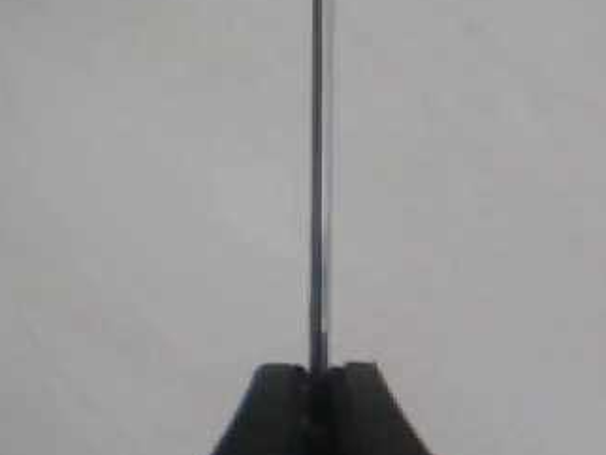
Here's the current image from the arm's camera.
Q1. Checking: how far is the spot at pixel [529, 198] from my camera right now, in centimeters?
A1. 24.5

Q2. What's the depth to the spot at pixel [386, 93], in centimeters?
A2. 24.7

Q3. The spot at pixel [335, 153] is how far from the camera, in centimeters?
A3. 25.3

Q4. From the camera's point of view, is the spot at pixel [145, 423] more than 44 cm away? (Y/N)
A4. N

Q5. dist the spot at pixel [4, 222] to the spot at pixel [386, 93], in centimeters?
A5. 12.1

